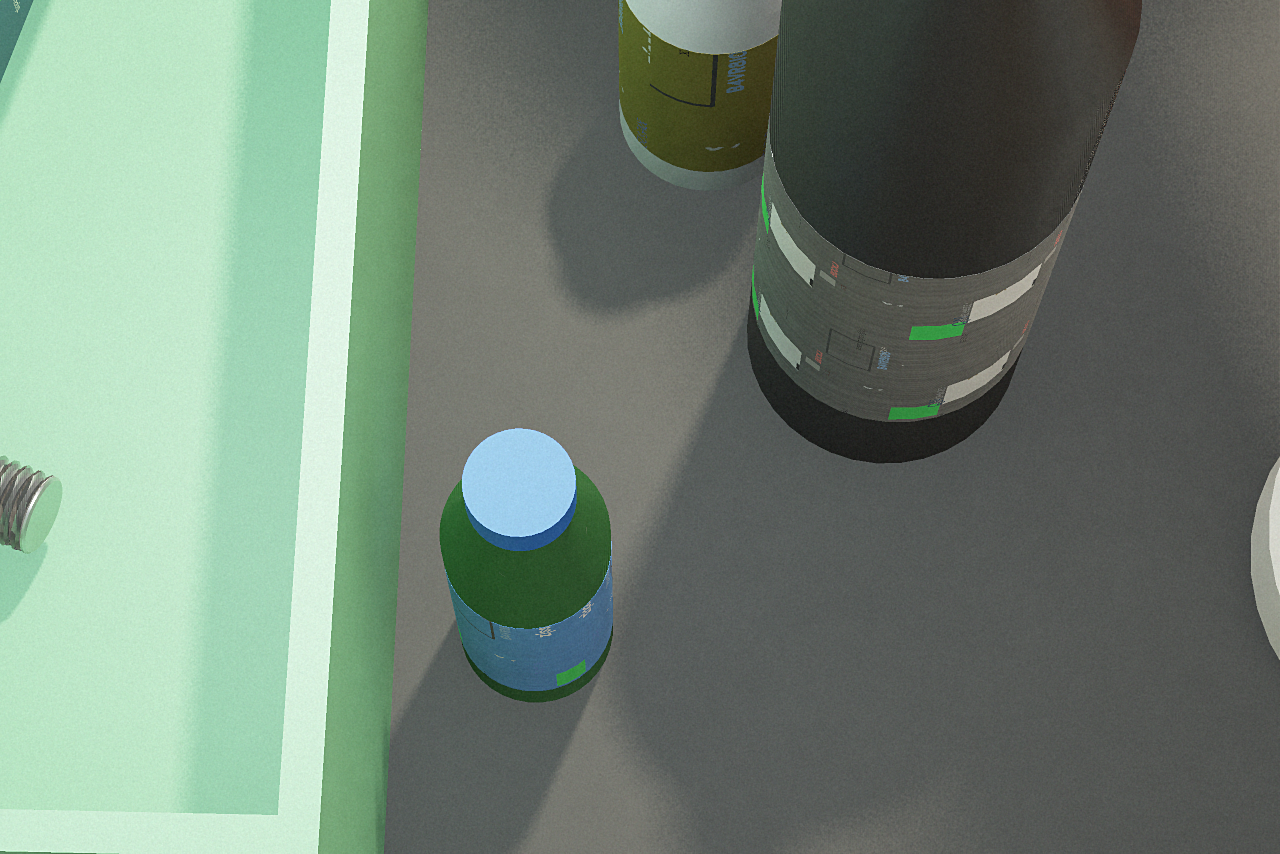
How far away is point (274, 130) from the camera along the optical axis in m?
0.921

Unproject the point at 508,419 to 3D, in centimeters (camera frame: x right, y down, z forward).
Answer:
(-4.2, -0.2, 89.1)

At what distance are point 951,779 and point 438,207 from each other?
251mm

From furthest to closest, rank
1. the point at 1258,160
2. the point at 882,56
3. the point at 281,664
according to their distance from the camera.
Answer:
the point at 1258,160 > the point at 281,664 > the point at 882,56

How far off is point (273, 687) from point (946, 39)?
1.082 ft

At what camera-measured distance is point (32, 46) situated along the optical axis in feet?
3.054

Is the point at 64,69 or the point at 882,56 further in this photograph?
the point at 64,69

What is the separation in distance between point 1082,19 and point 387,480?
27.7 cm

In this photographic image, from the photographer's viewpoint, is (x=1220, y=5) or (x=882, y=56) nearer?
(x=882, y=56)

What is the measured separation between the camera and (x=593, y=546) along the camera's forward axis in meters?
0.761

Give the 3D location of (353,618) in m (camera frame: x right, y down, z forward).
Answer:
(-0.077, 0.051, 0.743)

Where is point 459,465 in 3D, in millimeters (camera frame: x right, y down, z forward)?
(-58, 12, 885)

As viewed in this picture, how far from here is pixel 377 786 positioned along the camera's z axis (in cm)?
82.0

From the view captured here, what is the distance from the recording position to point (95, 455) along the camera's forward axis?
0.883 metres

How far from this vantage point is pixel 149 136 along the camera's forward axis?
920 mm

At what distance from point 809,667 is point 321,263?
227 millimetres

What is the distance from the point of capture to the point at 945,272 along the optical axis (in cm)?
73.6

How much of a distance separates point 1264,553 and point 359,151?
31.1cm

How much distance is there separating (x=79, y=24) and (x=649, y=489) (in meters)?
0.252

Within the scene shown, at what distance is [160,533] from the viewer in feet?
2.869

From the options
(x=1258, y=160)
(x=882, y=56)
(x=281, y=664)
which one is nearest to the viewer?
(x=882, y=56)

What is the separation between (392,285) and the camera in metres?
0.833

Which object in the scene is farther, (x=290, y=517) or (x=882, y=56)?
(x=290, y=517)
